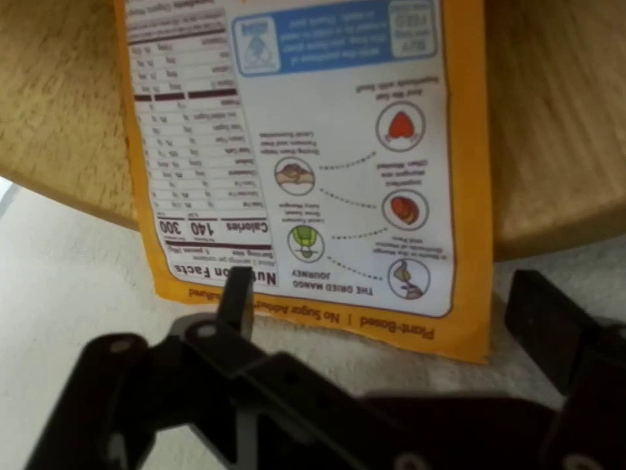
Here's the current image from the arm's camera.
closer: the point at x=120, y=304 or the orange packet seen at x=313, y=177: The orange packet seen at x=313, y=177
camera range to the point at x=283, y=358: 97 millimetres
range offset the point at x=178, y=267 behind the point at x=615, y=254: 37 millimetres
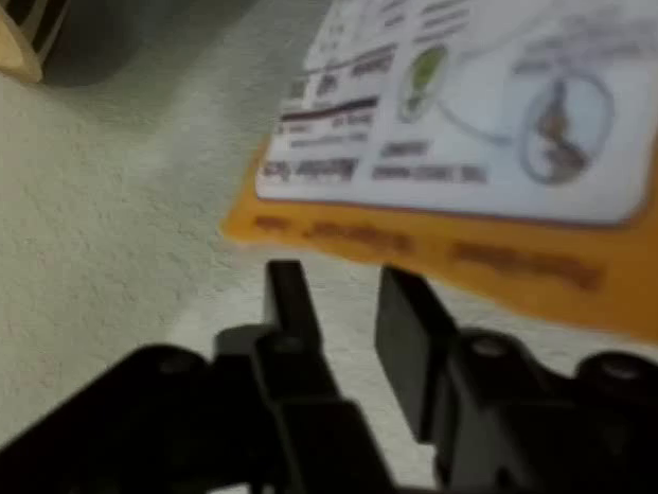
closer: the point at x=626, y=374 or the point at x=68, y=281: The point at x=626, y=374
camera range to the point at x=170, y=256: 376 millimetres
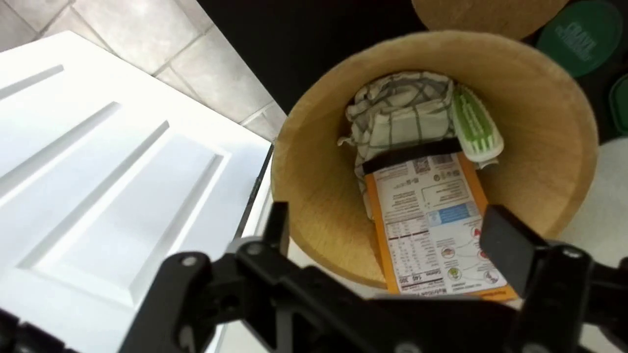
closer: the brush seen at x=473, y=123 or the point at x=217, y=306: The point at x=217, y=306
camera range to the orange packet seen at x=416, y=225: 423 millimetres
